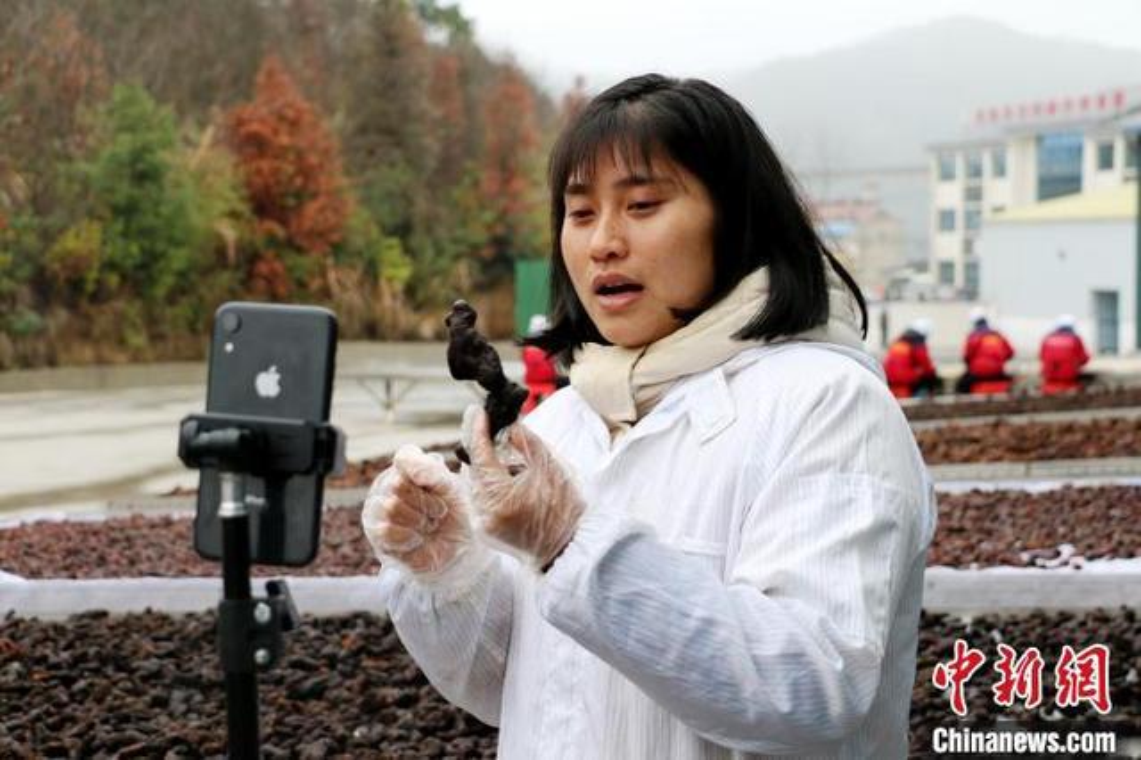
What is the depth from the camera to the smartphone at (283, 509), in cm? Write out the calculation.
Edges: (282, 304), (259, 565)
True span across the view ≈ 24.9 cm
Apparent span = √((282 − 259)² + (565 − 304)²) = 262 px
Focal length ≈ 1730 px
Depth = focal length × true span / apparent span = 1730 × 24.9 / 262 = 164.4 cm
